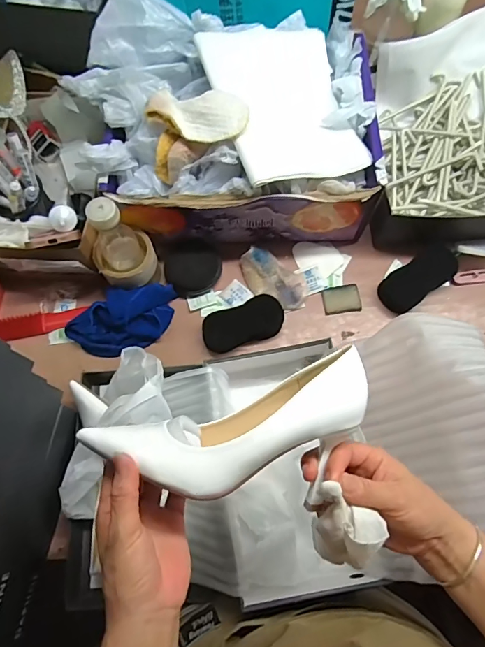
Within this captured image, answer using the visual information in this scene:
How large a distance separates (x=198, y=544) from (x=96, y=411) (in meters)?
0.219

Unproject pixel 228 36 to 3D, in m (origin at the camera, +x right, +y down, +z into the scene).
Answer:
(-0.020, -0.400, 0.587)

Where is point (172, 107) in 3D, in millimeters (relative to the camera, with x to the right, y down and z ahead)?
(-94, -289, 563)

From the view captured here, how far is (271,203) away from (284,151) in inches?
2.81

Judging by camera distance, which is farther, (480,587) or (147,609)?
(480,587)

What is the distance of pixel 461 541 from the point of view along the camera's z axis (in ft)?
1.153

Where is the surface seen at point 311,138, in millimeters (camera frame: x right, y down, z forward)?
(99, -265, 604)

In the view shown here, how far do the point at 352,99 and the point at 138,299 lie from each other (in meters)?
0.428

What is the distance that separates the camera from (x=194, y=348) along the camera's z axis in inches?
26.17

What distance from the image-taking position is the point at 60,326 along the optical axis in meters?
0.698

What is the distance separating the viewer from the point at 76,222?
0.606 meters

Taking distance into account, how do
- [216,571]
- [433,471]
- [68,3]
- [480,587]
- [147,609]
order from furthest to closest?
[68,3] > [216,571] > [433,471] > [480,587] > [147,609]

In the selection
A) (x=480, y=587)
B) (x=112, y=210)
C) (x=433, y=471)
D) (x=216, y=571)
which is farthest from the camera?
(x=112, y=210)

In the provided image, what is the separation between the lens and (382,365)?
501 mm

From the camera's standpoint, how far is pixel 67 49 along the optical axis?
686 millimetres

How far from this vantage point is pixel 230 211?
619 millimetres

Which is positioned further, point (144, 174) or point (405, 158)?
point (405, 158)

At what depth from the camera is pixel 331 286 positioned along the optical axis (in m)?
0.691

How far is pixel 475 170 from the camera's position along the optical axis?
2.270 ft

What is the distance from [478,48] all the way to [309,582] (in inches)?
34.09

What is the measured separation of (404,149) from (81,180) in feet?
1.786

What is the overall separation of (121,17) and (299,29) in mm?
259
